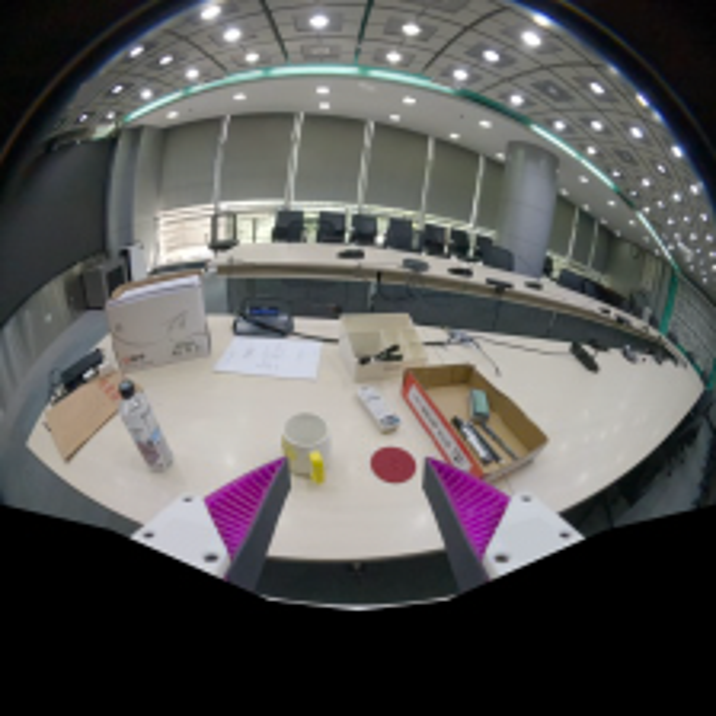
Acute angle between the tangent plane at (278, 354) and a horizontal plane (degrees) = 1 degree
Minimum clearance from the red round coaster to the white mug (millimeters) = 93 mm
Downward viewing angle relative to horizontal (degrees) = 31 degrees
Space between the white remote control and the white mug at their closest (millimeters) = 133 mm
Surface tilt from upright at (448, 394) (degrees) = 87 degrees
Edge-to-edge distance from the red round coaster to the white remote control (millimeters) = 45 mm
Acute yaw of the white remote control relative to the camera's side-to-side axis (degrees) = 66 degrees
